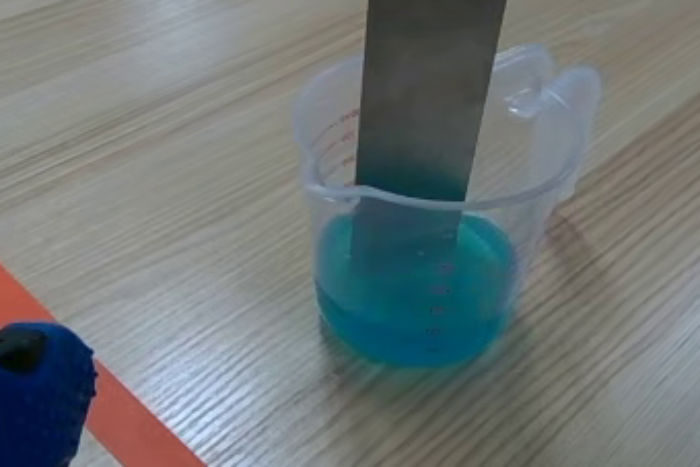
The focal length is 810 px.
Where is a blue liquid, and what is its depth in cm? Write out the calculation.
Pixel: (429, 301)
Edge pixels: (318, 290), (511, 290)
Size in the image = 511 - 318 = 193 px
True size: about 6.9 cm
Depth = focal length * true size / size in the image = 810 * 6.9 / 193 = 29.0 cm
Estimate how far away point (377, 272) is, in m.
0.269
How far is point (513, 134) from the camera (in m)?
0.299
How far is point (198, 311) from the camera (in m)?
0.316
